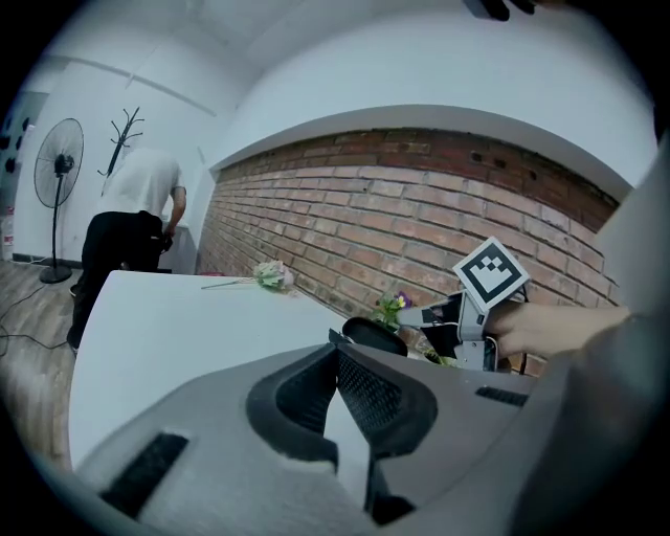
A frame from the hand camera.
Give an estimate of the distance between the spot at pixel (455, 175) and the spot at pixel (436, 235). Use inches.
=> 8.0 inches
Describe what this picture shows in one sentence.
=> A wide-angle view from a gripper shows a white table with flowers and a dark container beside a brick wall, a hand holding a device with a square black-and-white marker, and a person in a white shirt bending over near a standing fan.
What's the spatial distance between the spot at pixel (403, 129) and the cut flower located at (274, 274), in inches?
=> 28.2 inches
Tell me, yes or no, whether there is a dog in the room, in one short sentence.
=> No, there is no dog in view.
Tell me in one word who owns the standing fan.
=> Unknown
